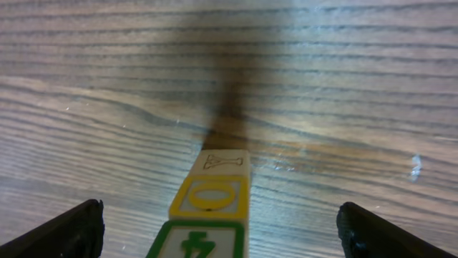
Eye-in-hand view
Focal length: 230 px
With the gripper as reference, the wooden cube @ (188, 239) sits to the left.
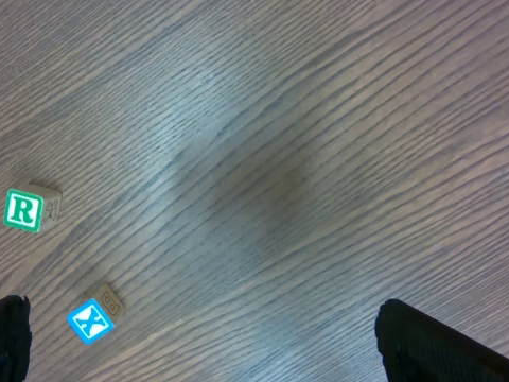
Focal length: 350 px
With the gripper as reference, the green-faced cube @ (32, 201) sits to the left.
